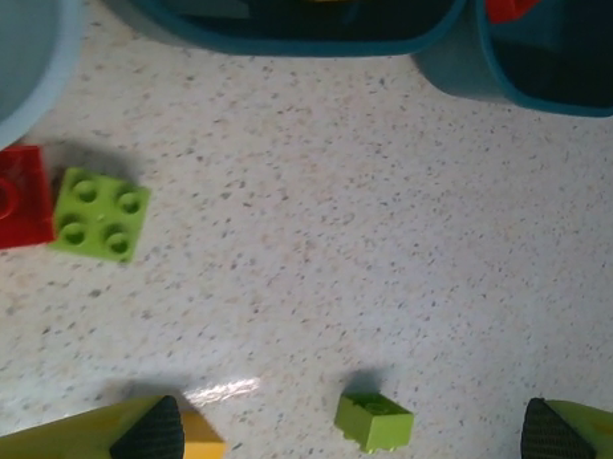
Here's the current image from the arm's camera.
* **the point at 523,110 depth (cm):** 35.3
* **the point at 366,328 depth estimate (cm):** 30.5
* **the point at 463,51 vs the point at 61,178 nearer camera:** point at 61,178
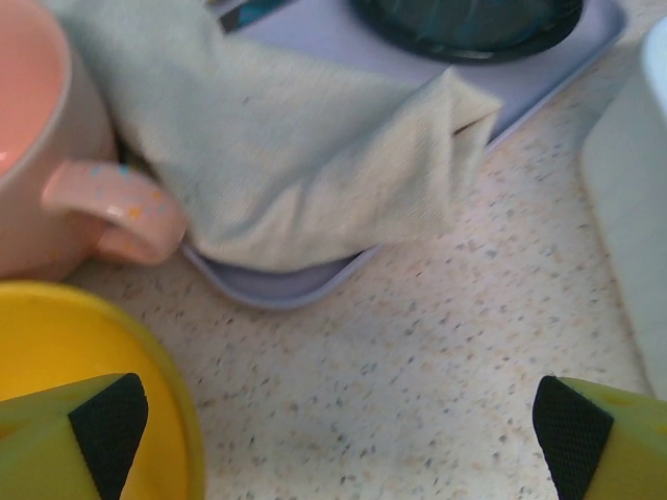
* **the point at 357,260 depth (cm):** 16.5
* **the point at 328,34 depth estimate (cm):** 24.4
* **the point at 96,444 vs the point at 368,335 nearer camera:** point at 96,444
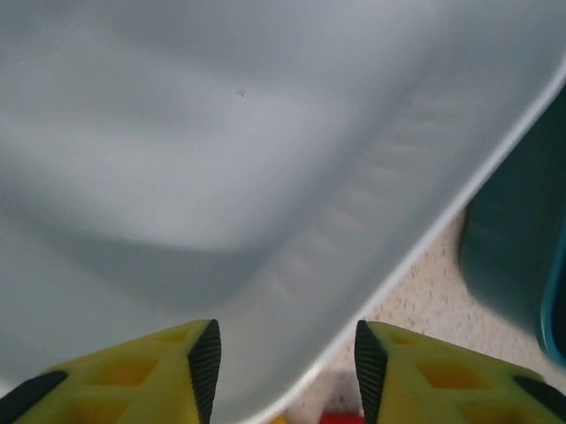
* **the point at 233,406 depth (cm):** 13.0
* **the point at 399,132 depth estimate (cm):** 18.2
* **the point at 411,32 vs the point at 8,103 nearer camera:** point at 8,103
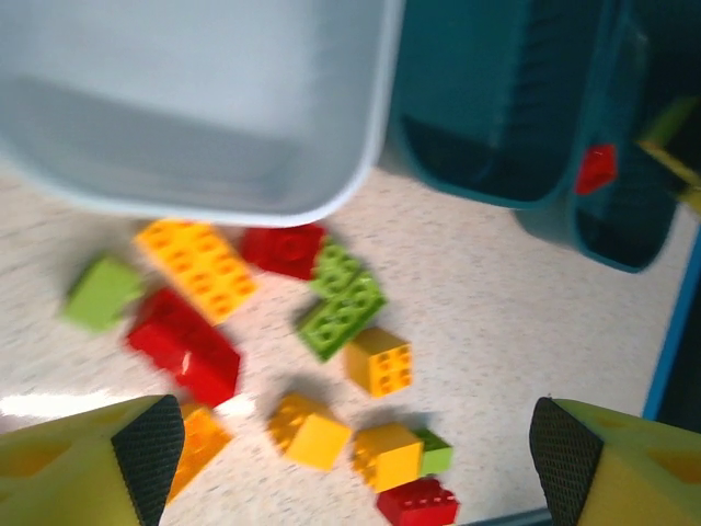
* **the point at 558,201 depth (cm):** 30.6
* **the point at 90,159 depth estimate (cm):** 20.5
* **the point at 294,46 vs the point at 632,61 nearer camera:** point at 294,46
